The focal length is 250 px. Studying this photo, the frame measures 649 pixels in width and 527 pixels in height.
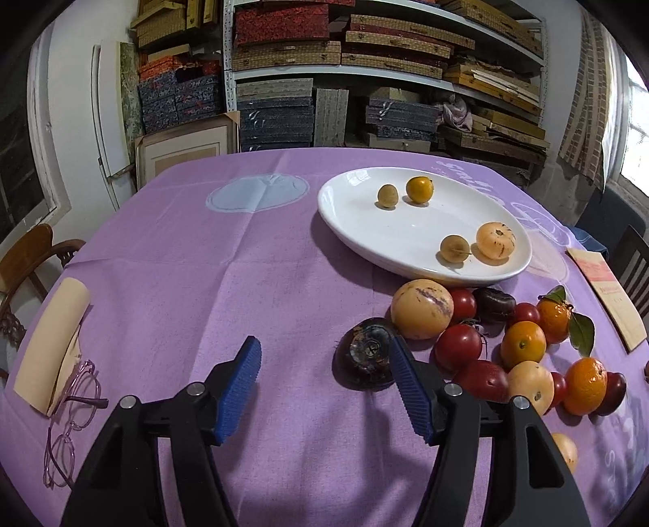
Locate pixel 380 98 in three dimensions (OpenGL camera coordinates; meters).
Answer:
(0.281, 0.919, -1.029)

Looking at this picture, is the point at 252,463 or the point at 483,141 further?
the point at 483,141

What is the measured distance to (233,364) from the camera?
91 millimetres

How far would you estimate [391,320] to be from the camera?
0.183 metres

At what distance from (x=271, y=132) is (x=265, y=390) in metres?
1.318

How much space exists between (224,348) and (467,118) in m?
1.651

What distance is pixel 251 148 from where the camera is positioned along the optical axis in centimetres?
118.4

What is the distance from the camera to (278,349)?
0.539 feet

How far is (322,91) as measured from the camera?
1.011 m

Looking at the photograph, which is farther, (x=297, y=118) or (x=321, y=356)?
(x=297, y=118)

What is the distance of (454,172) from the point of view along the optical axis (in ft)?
1.632

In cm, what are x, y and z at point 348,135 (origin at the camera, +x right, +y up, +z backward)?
(12.4, 80.6, -125.7)

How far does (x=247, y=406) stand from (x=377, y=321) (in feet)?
0.323

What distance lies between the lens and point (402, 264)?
178 millimetres

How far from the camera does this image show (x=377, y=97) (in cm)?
102.9

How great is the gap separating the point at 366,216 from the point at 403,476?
0.261m

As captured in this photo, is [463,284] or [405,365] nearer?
[405,365]

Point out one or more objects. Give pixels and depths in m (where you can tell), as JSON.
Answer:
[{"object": "white oval plate", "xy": [341, 203], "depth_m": 0.285}, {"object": "pale striped melon", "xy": [422, 308], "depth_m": 0.149}, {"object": "curled cream sheet", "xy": [53, 337]}, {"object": "dark purple fruit", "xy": [363, 359], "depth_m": 0.140}]
